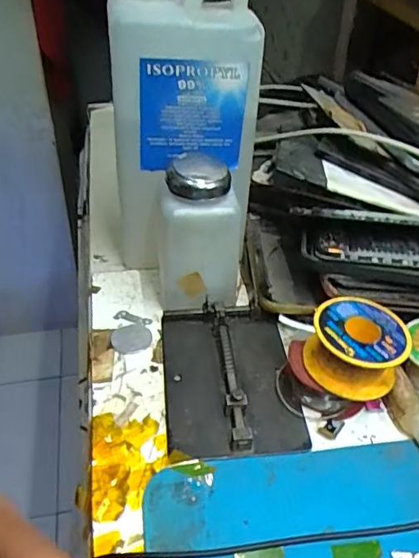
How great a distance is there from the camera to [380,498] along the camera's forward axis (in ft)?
0.89

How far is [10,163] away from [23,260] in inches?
11.07

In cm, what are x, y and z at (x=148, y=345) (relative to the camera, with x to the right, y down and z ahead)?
(-4.1, 4.4, 35.7)

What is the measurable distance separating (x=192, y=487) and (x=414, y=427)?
0.422ft

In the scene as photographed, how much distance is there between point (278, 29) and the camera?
705 mm

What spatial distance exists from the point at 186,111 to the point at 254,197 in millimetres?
116

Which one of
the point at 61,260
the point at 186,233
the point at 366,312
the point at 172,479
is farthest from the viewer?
the point at 61,260

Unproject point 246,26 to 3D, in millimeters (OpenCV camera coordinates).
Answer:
(22, -152, 326)

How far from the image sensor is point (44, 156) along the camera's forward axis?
146.1cm

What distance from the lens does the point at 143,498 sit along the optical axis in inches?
10.55

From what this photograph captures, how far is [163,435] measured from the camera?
0.985 ft

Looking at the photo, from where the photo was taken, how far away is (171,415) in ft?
1.01

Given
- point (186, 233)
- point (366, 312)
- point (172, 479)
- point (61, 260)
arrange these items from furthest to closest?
point (61, 260), point (186, 233), point (366, 312), point (172, 479)

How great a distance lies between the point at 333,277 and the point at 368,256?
2.7 centimetres

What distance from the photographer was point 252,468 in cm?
28.2

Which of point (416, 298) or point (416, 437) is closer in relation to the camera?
point (416, 437)

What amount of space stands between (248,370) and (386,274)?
0.11 metres

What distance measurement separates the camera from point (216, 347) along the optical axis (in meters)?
0.35

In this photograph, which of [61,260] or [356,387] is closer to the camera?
[356,387]

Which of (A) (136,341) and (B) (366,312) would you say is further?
(A) (136,341)

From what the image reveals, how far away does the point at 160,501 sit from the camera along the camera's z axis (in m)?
0.27

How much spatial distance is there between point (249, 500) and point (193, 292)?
0.491 feet

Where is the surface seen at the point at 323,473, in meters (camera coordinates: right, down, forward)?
(0.061, 0.104, 0.281)
